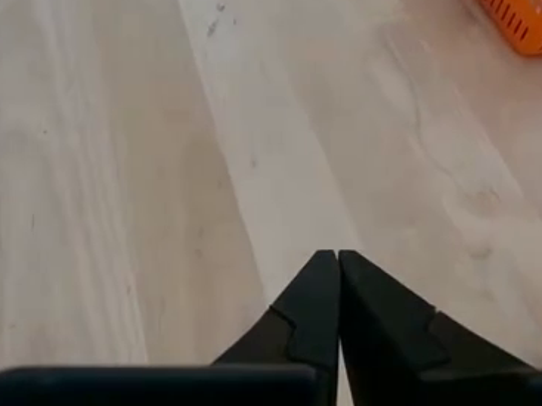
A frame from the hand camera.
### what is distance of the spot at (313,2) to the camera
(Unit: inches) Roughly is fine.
11 in

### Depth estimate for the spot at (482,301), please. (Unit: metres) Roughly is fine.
0.20 m

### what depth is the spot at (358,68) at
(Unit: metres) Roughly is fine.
0.26 m

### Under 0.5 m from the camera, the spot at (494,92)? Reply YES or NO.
YES

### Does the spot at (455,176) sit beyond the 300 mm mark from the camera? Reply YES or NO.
NO

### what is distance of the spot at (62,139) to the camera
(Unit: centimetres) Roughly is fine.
22 cm

